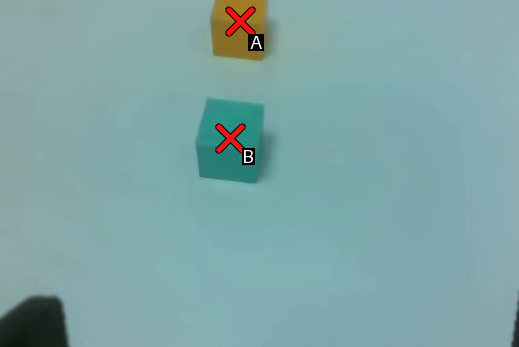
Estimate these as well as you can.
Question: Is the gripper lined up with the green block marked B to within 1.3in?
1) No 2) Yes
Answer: 1) No

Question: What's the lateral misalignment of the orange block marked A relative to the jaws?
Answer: 0.4in to the left

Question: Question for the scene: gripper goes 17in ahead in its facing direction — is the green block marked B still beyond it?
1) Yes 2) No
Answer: 2) No

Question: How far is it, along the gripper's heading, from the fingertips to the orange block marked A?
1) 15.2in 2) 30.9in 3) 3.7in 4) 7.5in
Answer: 1) 15.2in

